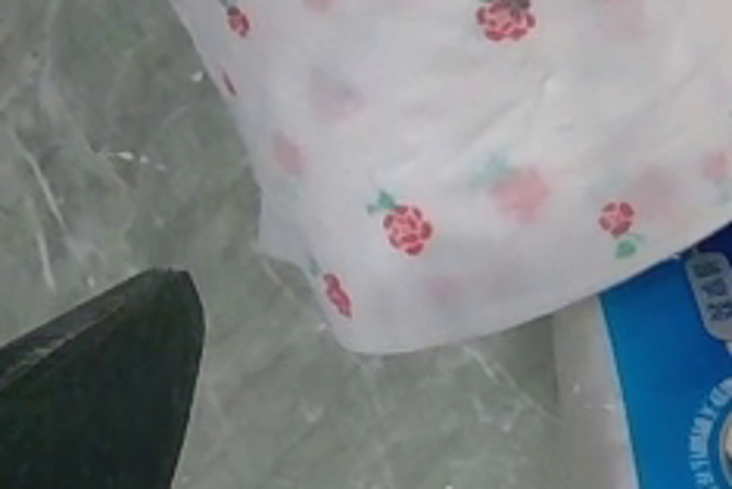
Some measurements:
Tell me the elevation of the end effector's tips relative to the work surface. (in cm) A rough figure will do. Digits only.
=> 16
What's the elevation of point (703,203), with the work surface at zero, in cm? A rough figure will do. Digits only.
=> 10
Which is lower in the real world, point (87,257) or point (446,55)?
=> point (87,257)
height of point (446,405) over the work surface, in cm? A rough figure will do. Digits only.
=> 0
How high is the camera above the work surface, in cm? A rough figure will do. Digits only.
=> 31
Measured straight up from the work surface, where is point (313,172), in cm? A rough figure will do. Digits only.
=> 9
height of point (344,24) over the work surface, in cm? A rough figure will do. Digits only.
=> 10
